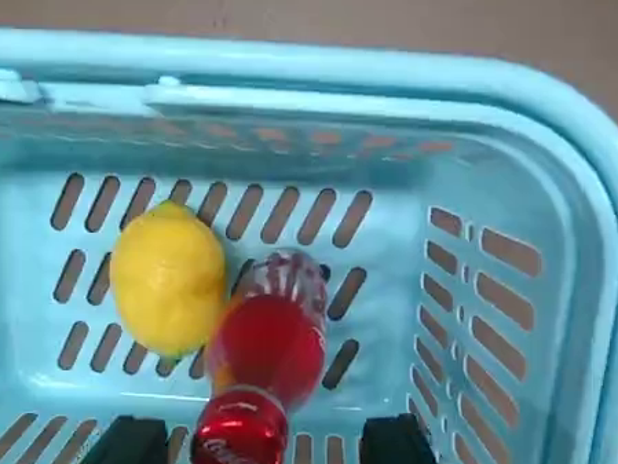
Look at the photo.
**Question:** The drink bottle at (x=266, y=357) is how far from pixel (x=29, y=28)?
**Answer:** 25.0 cm

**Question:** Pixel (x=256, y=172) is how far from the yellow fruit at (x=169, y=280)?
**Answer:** 8.6 cm

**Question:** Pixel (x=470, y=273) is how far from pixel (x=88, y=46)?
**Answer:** 17.9 cm

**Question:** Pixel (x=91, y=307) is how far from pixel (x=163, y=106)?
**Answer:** 22.8 cm

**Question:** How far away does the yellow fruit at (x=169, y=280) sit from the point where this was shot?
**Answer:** 27.5 cm

